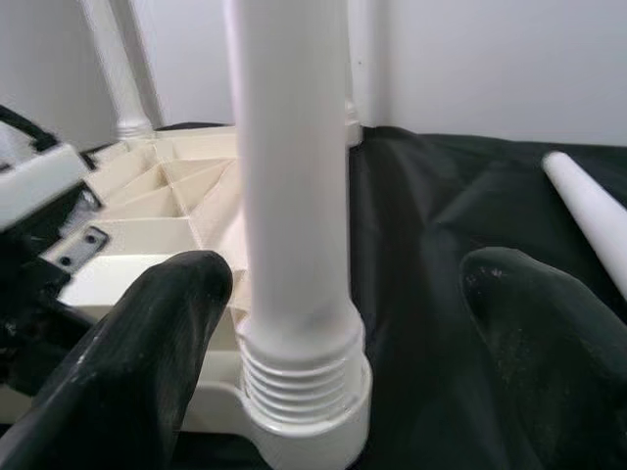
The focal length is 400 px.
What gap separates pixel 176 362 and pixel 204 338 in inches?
0.66

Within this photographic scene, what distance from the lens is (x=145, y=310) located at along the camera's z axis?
66 mm

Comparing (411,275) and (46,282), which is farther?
(411,275)

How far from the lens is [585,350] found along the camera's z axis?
61 mm

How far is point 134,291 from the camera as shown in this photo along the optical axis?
7.3 centimetres

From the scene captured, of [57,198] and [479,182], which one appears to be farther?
[479,182]

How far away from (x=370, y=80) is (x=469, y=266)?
58.3 cm

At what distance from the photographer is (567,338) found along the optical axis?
0.064m

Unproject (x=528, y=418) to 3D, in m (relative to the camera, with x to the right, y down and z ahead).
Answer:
(0.040, 0.035, 0.073)

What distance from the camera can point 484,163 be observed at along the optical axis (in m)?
0.518

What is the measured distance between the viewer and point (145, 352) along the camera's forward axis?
0.061m

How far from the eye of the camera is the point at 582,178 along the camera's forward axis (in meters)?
0.388

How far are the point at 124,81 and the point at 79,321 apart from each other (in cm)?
65.7

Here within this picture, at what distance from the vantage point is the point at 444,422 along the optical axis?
0.191 metres

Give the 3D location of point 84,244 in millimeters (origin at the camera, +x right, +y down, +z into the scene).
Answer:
(-114, 7, 197)

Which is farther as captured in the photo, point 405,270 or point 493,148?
point 493,148

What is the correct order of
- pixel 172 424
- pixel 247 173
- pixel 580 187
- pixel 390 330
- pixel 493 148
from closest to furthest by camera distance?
pixel 172 424
pixel 247 173
pixel 390 330
pixel 580 187
pixel 493 148

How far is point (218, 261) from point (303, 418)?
9.4 cm

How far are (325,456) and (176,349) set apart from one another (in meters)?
0.122

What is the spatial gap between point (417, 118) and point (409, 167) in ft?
0.440

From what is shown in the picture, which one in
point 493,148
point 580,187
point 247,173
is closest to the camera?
point 247,173

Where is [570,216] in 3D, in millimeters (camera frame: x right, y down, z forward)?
(247, -13, 379)

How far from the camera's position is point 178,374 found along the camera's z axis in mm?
71
